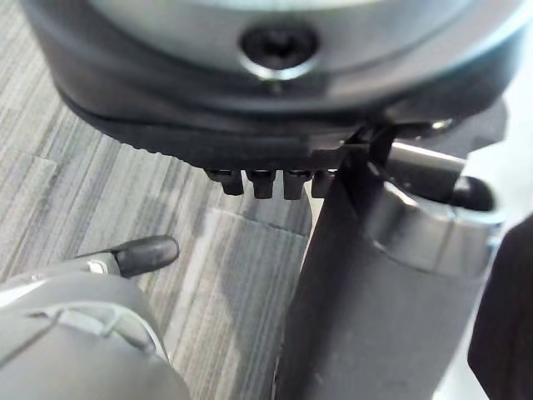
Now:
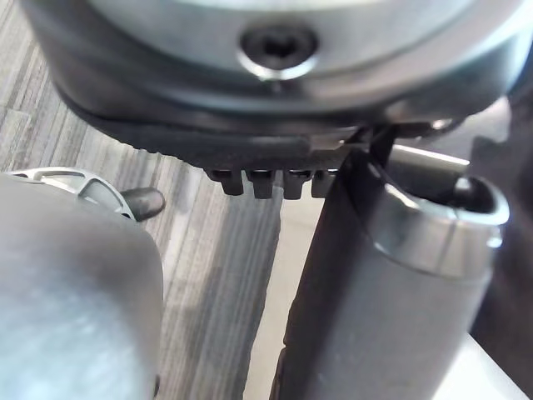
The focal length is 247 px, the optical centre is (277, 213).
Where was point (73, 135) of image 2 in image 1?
[95, 182]
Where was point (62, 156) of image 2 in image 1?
[83, 203]
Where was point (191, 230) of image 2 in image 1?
[204, 279]
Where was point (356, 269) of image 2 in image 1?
on the gripper
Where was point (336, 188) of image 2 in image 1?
on the gripper
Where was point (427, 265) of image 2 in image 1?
moved
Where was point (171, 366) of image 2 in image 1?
out of view
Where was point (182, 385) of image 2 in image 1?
out of view
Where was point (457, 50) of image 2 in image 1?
on the gripper
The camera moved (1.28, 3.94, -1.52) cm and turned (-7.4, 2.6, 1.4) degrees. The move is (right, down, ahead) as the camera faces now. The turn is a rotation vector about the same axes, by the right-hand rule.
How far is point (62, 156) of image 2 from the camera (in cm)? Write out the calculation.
In image 1: (83, 203)
Lens distortion: small
With the camera's turn undone = (83, 203) rotated by (7.4, -2.6, -1.4) degrees = (61, 175)
Shift in y = 175 - 156 = 19 px
Pixels from centre = 175 - 213 = -38 px
Depth = (focal length · move down - pixels from centre · move ahead) / shift = (247 · 3.94 - (-38) · (-1.52)) / 19 = (973.18 - 57.76) / 19 = 915.42 / 19 = 48.2 cm
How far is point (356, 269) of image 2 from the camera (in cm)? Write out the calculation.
In image 1: it moves with the camera, so can't triangulate
Estimated depth ≈ 5.3 cm
